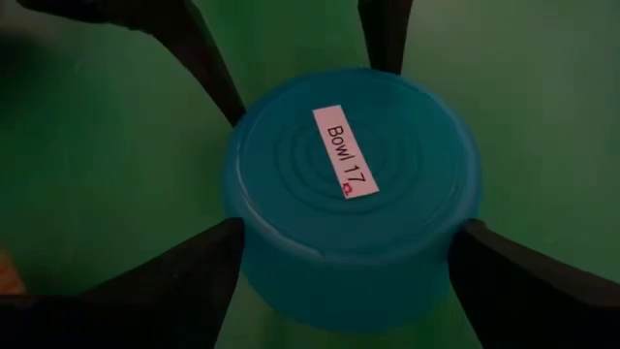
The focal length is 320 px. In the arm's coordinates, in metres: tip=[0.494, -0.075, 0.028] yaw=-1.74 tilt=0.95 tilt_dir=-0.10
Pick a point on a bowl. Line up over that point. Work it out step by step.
Bowl: pixel (350, 194)
Going straight down, the gripper lands at: (341, 229)
Offset right in the image ≈ 0.003 m
Offset up in the image ≈ 0.007 m
Image right, in the arm's axes = (cos(yaw), sin(yaw)) = (cos(-1.74), sin(-1.74)) = (-0.168, -0.986)
Image up, in the arm's axes = (-sin(yaw), cos(yaw)) = (0.986, -0.168)
Move = offset right * image right + offset up * image up = 0.003 * (-0.168, -0.986) + 0.007 * (0.986, -0.168) = (0.006, -0.004) m
Goal = tip + move = (0.494, -0.075) + (0.006, -0.004) = (0.500, -0.079) m
Distance to move = sqrt(0.006^2 + (-0.004)^2) = 0.007 m
Lined up before the move (within 0.02 m)? 0.007 < 0.02, so yes
